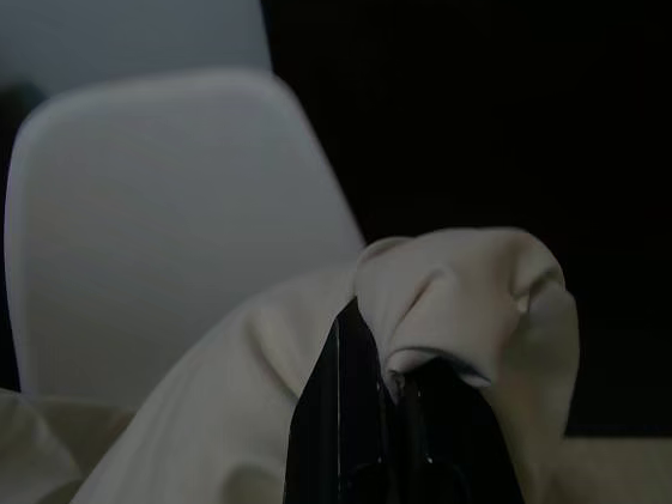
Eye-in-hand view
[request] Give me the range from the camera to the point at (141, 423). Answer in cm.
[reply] It's about 15 centimeters away.
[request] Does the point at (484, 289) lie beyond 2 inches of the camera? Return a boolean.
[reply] True
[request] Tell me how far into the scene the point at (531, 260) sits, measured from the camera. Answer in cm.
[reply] It's roughly 10 centimeters from the lens.
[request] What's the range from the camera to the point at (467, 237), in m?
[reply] That's 0.10 meters.
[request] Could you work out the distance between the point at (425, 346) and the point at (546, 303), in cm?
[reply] Around 4 centimeters, point to point.
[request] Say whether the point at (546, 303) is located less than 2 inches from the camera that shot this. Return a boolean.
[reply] False
